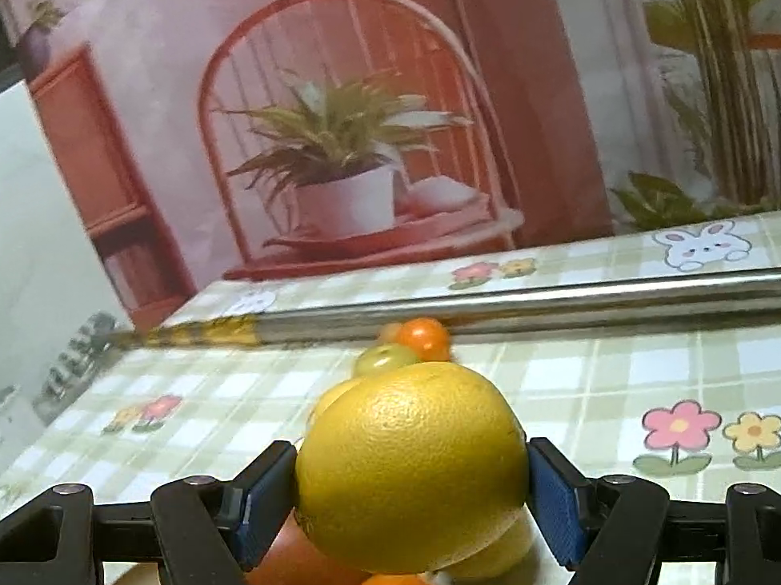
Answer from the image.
What's the camera's distance to the yellow fruit at (413, 472)? Reply in plain English.
Answer: It's roughly 11.7 centimeters from the lens.
How wide should I open the fingers to get around the yellow fruit at (413, 472)? Reply in plain English.
Answer: 5.0 centimeters or so.
